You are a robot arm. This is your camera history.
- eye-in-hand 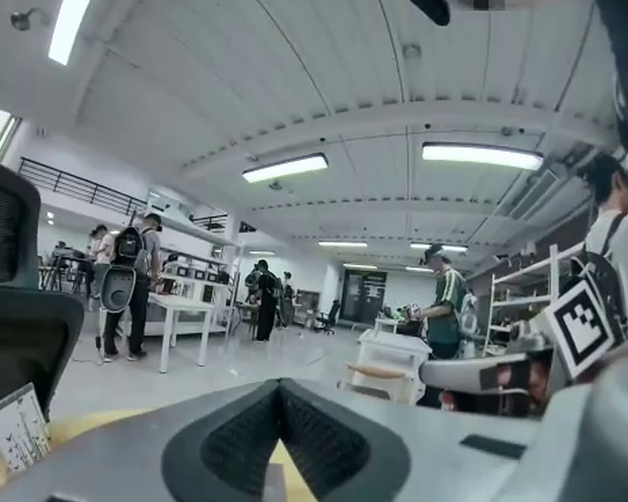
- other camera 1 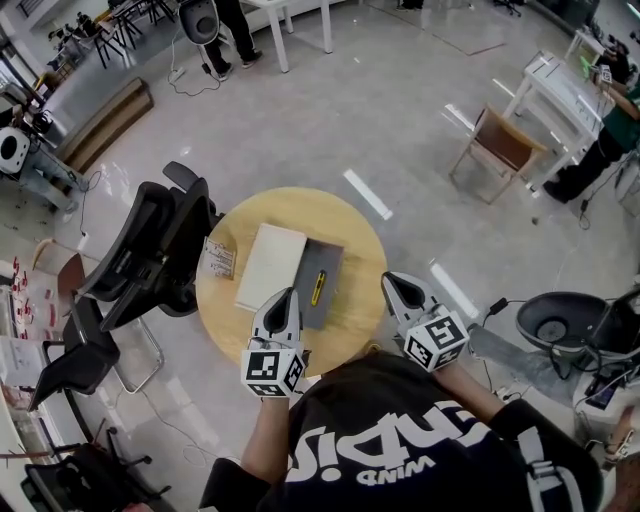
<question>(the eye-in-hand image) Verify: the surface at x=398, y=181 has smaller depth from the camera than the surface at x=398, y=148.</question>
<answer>No.</answer>
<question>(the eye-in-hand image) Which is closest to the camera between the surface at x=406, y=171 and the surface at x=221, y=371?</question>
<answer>The surface at x=221, y=371.</answer>
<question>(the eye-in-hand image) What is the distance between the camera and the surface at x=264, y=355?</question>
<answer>Approximately 2.8 meters.</answer>
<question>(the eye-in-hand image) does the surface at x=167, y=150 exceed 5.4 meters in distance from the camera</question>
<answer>No.</answer>
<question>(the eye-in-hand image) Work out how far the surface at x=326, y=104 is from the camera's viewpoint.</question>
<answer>Approximately 1.9 meters.</answer>
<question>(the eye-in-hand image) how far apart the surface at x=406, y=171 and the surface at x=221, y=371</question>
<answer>Approximately 3.5 meters.</answer>
